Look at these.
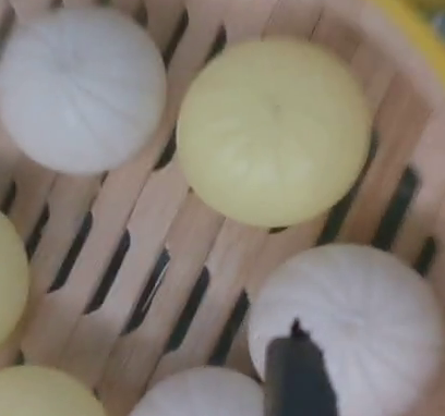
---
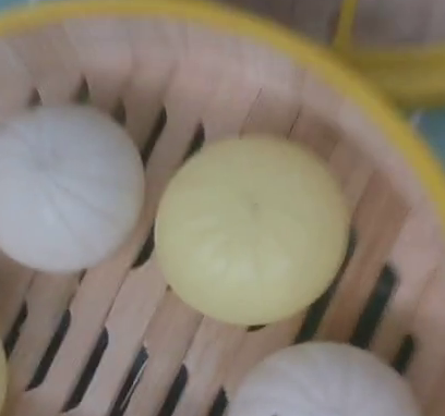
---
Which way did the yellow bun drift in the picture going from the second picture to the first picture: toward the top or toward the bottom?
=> toward the top
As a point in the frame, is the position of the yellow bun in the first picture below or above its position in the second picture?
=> above
